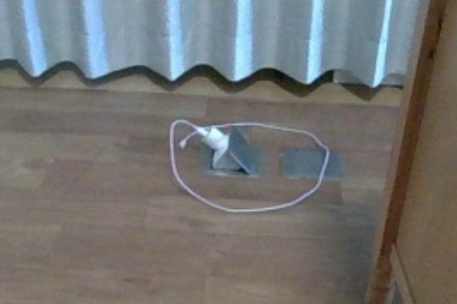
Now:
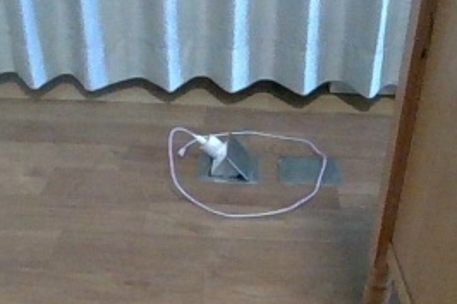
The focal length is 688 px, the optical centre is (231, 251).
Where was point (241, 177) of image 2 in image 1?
[242, 171]
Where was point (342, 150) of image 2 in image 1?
[345, 142]
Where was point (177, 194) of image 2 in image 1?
[178, 188]
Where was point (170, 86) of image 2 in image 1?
[172, 75]
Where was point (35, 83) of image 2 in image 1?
[35, 70]
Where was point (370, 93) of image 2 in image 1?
[373, 82]
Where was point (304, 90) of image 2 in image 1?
[308, 78]
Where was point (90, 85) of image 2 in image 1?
[90, 72]
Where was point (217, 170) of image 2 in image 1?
[218, 163]
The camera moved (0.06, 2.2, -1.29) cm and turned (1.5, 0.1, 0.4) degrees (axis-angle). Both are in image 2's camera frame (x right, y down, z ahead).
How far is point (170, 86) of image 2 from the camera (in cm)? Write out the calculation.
Same point in image 1: (172, 75)
Lens distortion: small
Corrected for the turn = (172, 75) rotated by (-1.5, -0.1, -0.4) degrees = (170, 94)
Disparity in y = 94 - 86 = 8 px, too small to triangulate
Depth by eye ≈ 162.1 cm
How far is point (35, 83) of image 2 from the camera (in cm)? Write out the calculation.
Same point in image 1: (35, 70)
Lens distortion: small
Corrected for the turn = (35, 70) rotated by (-1.5, -0.1, -0.4) degrees = (34, 90)
Disparity in y = 90 - 83 = 7 px, too small to triangulate
Depth by eye ≈ 162.6 cm
